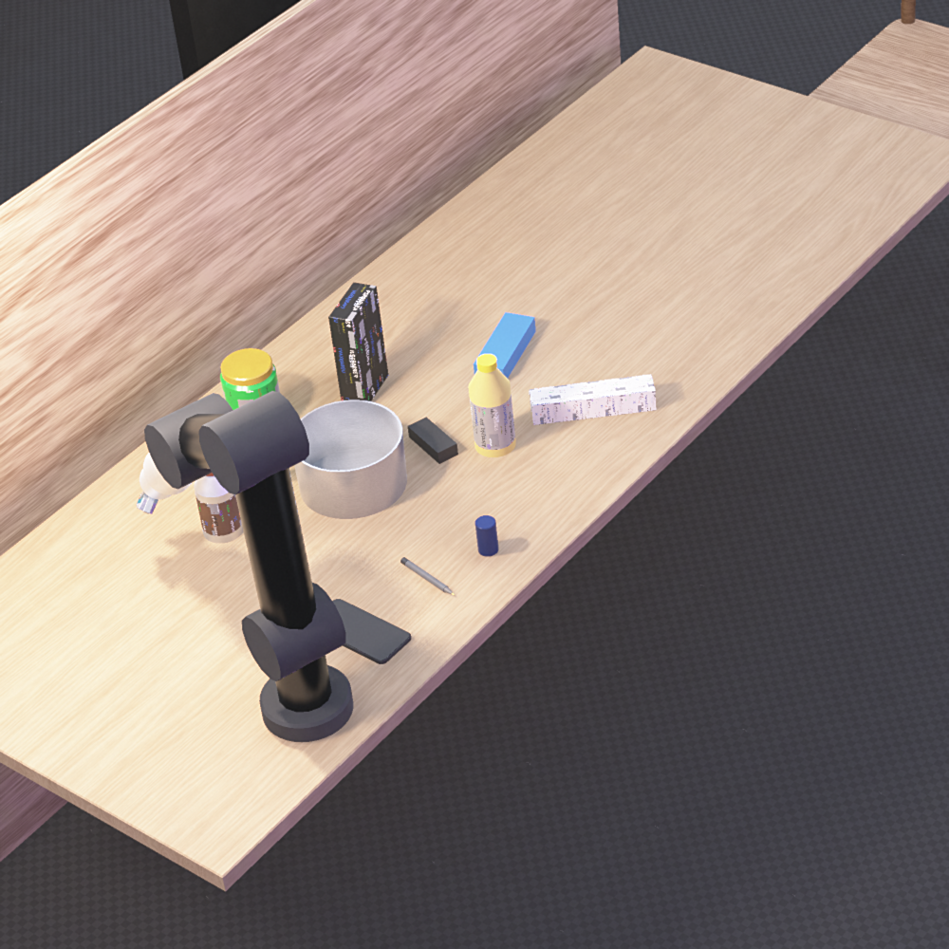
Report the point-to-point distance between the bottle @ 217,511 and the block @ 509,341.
0.60 m
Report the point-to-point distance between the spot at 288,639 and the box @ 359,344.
0.72 m
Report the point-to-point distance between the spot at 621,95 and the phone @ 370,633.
1.46 m
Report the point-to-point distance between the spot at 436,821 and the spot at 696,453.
1.02 m
